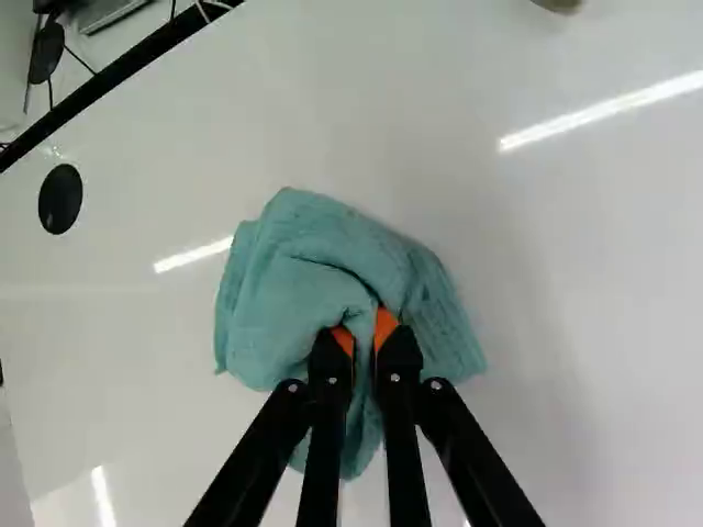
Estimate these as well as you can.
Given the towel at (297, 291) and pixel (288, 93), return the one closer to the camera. towel at (297, 291)
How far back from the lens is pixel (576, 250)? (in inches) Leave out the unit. 7.2
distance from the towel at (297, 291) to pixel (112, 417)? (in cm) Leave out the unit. 30.7
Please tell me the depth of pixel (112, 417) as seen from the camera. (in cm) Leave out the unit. 28.3
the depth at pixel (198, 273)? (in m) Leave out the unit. 0.261
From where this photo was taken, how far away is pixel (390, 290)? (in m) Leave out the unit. 0.167
